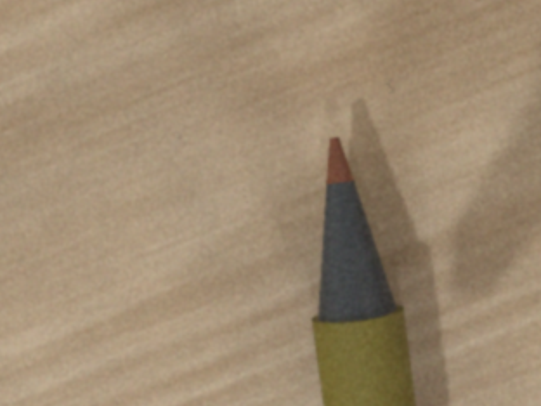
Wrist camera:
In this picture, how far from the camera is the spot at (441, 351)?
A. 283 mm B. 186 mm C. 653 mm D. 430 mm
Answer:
B. 186 mm
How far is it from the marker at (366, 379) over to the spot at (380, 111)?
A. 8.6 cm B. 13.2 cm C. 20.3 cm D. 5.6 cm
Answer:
D. 5.6 cm
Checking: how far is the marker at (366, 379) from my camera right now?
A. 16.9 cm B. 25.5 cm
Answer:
A. 16.9 cm
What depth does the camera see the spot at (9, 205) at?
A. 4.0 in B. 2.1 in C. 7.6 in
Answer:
C. 7.6 in
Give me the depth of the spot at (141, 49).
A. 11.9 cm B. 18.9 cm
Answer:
B. 18.9 cm
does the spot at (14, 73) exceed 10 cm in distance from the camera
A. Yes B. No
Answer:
A. Yes
